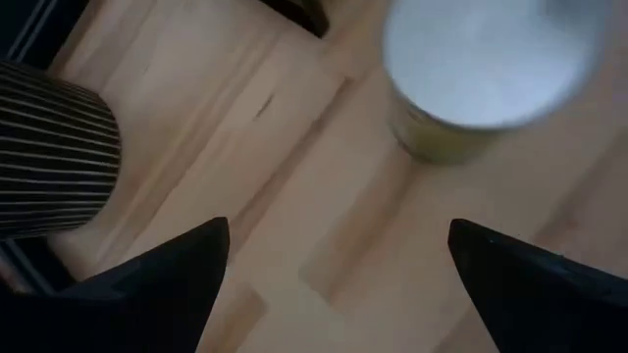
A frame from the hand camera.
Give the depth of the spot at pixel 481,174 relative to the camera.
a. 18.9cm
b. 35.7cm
a.

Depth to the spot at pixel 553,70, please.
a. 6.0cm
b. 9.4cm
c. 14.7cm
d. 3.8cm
b.

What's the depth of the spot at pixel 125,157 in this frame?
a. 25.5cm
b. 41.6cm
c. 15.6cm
a.

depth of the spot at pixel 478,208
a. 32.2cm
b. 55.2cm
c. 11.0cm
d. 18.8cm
d.

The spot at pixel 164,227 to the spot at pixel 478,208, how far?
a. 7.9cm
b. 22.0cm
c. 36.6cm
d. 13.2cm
b.

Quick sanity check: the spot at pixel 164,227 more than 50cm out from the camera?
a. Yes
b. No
b.

